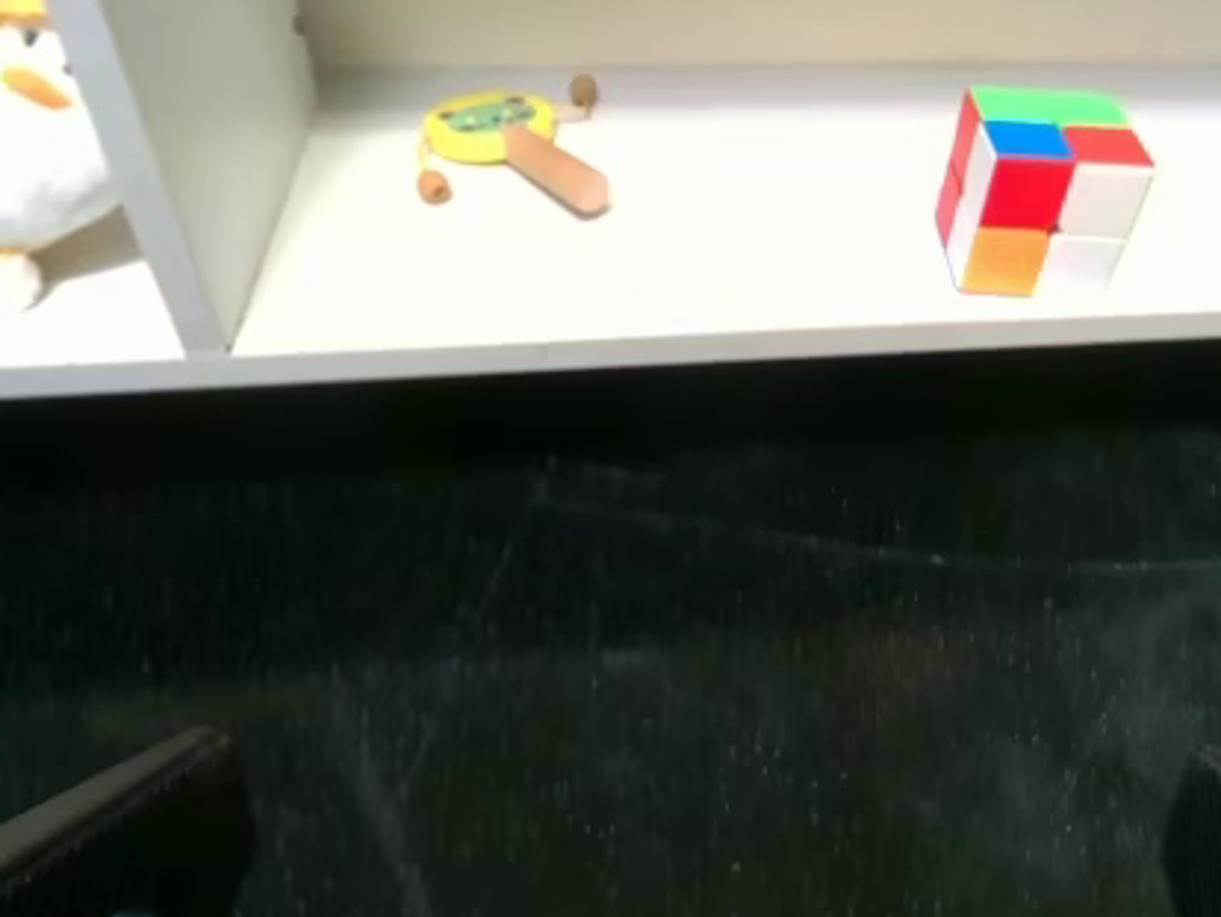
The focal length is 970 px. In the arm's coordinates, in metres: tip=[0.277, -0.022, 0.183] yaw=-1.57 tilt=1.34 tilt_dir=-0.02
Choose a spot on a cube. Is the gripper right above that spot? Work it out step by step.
Cube: at (1042, 184)
Going straight down, the gripper lands: below the picture
Gap right in the picture ≈ 0.088 m
Gap up in the picture ≈ 0.217 m
Picture right, in the arm's axes = (cos(yaw), sin(yaw)) = (cos(-1.57), sin(-1.57)) = (0.001, -1.000)
Picture up, in the arm's axes = (-sin(yaw), cos(yaw)) = (1.000, 0.001)
Move = gap right × picture right + gap up × picture up = 0.088 × (0.001, -1.000) + 0.217 × (1.000, 0.001) = (0.217, -0.088) m
Target = tip + move = (0.277, -0.022) + (0.217, -0.088) = (0.494, -0.110) m
Length of the move = √(0.217² + (-0.088)²) = 0.234 m
Lined up (within 0.02 m)? 0.234 ≥ 0.02, so no
